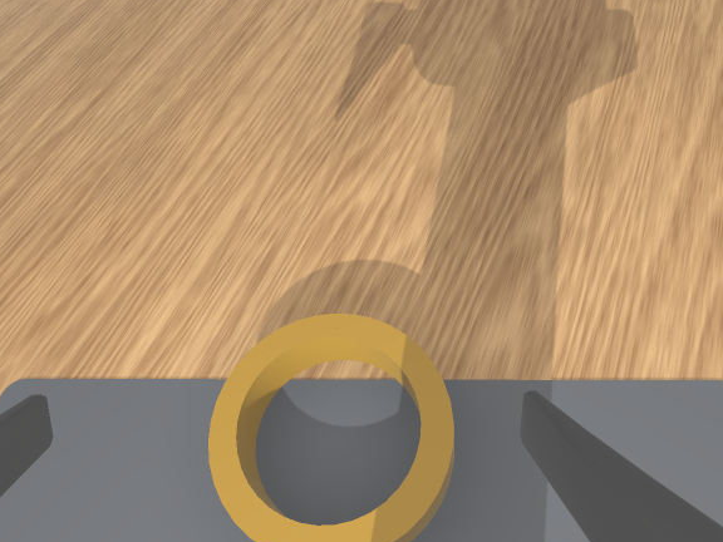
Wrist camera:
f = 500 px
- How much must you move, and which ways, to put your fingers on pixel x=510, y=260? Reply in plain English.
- The fingertips need to go 10.1 cm right, 0.5 cm up and 14.9 cm forward.
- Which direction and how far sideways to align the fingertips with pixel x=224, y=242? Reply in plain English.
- For pixel x=224, y=242: 5.3 cm left.
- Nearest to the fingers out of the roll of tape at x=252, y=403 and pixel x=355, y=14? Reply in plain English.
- That's the roll of tape at x=252, y=403.
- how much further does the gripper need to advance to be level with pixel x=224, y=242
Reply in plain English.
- Still 20.0 cm.
